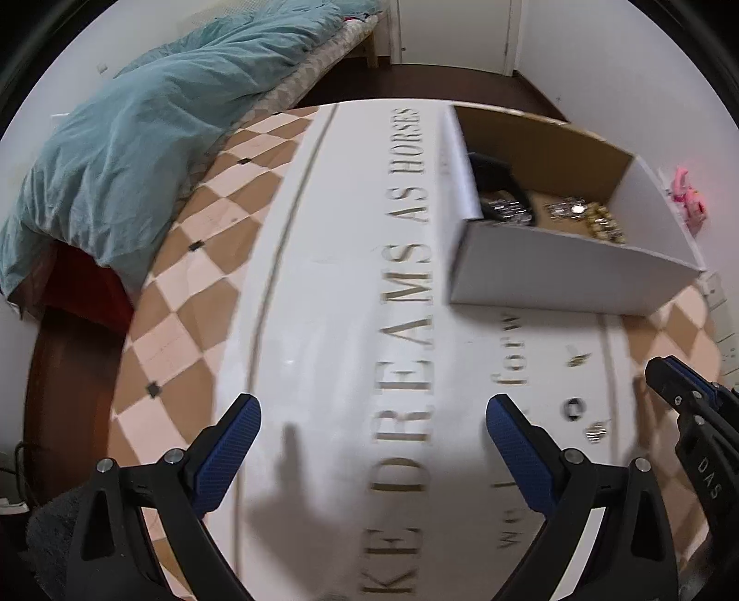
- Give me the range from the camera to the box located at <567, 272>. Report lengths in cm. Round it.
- 11 centimetres
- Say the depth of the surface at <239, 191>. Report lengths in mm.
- 224 millimetres
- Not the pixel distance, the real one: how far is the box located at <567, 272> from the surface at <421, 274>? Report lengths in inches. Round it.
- 3 inches
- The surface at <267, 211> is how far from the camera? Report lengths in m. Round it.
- 0.21 metres
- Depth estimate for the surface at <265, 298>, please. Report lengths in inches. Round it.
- 7 inches
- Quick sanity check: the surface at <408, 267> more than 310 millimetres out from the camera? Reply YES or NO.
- NO
